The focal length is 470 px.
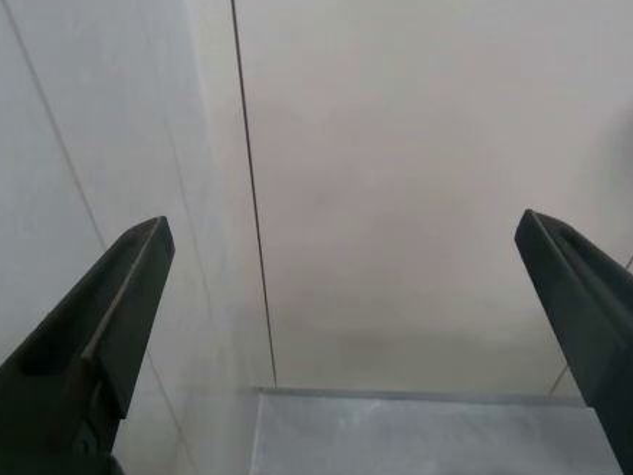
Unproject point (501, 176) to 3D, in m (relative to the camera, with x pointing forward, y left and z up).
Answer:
(0.490, -0.192, 0.063)

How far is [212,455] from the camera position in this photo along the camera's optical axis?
0.51 m

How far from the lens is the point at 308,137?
0.47 m

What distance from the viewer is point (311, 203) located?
0.52 metres

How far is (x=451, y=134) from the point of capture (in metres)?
0.46

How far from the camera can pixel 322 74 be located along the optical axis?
1.391 feet

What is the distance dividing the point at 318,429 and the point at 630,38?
2.097 ft

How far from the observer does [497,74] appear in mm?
420

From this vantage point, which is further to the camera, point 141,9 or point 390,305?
point 390,305

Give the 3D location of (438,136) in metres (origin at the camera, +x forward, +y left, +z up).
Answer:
(0.461, -0.119, 0.098)

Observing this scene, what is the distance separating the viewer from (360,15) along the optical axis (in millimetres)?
390

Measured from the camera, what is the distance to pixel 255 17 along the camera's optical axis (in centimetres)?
39.3

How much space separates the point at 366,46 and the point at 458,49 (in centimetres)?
7.9

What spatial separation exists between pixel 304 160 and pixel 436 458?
520 millimetres

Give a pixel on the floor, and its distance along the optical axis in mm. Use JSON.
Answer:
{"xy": [400, 446], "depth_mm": 725}

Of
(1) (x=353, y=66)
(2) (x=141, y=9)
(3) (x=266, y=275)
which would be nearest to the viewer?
(2) (x=141, y=9)

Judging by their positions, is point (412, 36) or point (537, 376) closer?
point (412, 36)

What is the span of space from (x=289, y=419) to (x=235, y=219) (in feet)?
1.25
